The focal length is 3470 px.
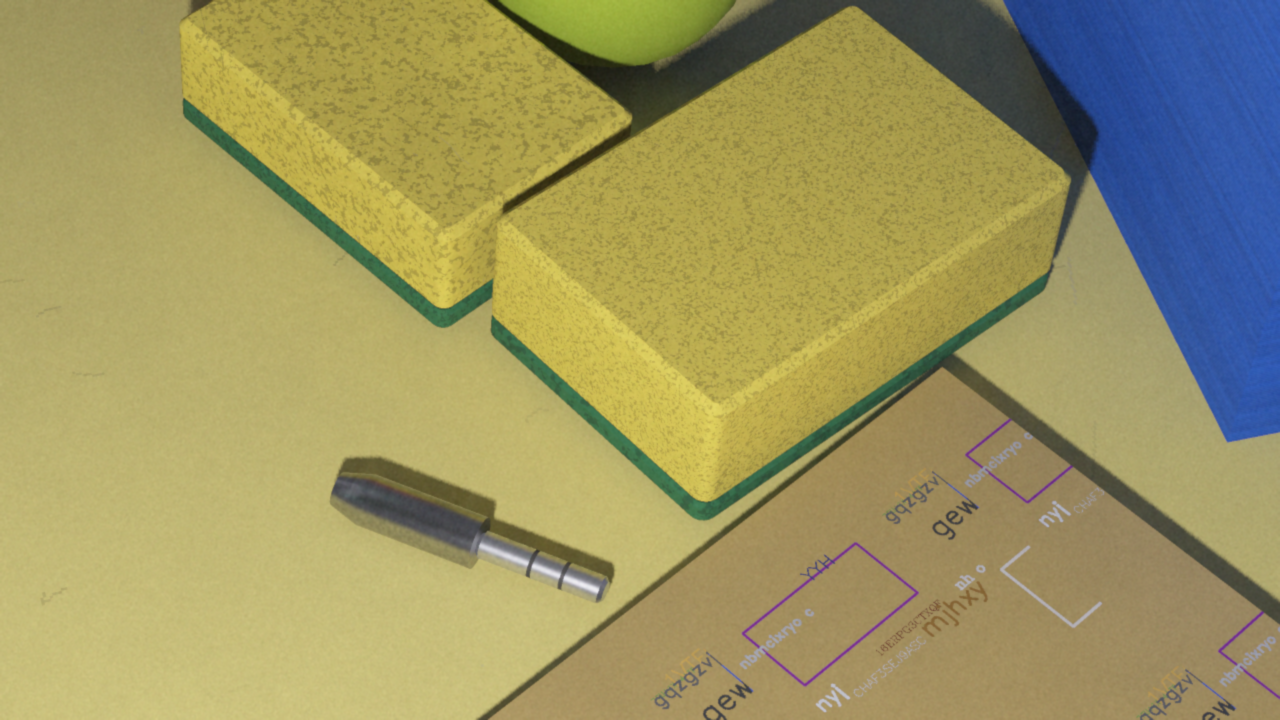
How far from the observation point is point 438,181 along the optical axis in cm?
78.9

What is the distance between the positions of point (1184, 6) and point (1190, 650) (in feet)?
0.476

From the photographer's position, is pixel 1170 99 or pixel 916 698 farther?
pixel 1170 99

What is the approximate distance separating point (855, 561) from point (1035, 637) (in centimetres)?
4.2

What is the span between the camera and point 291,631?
0.746m

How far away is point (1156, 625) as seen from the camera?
752mm

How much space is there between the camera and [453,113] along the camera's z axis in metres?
0.803

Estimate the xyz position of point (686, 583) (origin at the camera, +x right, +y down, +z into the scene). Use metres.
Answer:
(0.010, 0.048, 0.750)

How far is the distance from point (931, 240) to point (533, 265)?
9.0 cm

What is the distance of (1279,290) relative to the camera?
75.8 cm

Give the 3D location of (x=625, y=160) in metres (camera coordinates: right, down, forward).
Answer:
(-0.003, -0.045, 0.788)

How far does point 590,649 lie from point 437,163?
0.125 meters

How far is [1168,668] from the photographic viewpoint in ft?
2.442

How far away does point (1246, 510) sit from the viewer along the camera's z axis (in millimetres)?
786

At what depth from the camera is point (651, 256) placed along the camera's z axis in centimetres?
77.0

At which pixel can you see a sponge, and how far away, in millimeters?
[775, 258], 772 millimeters

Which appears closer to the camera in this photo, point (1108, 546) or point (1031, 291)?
point (1108, 546)
